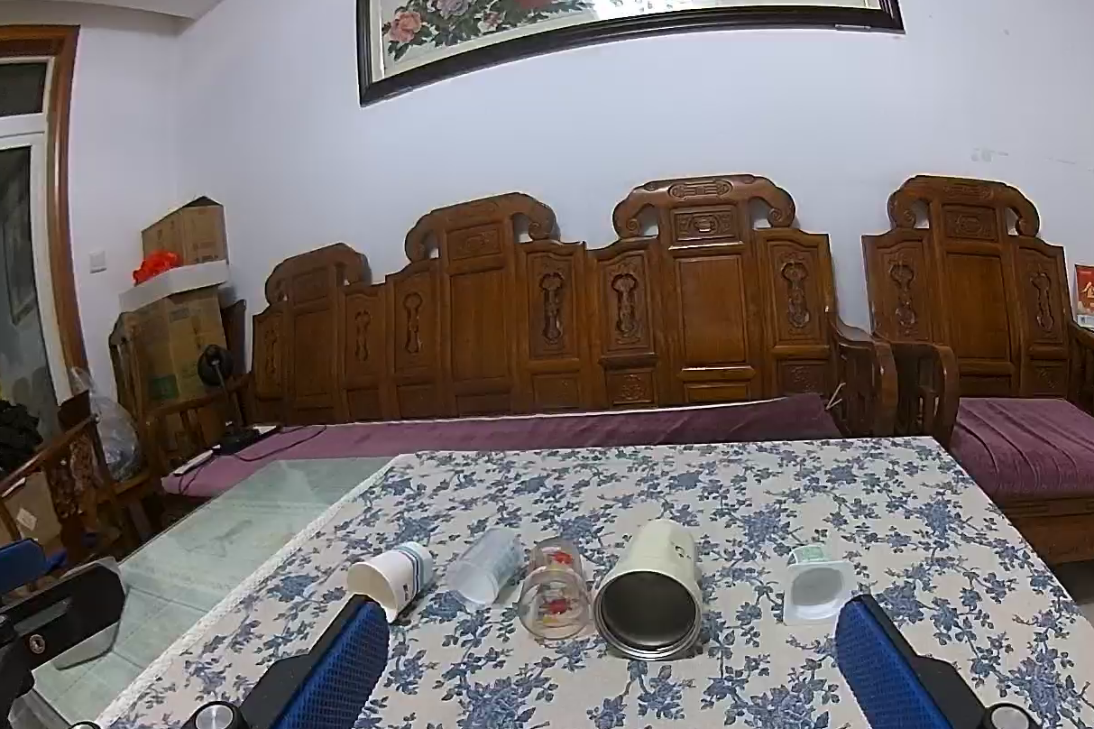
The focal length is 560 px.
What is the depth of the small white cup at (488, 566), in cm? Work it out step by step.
Real span ≈ 8.9 cm
Endpoints: (460, 595), (518, 537)
Apparent span = √((518 - 460)² + (595 - 537)²) = 82 px
Distance from the camera = focal length × real span / apparent span = 560 × 8.9 / 82 = 60.8 cm
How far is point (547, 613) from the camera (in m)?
0.536
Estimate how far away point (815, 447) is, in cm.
87.3
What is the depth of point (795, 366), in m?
1.476
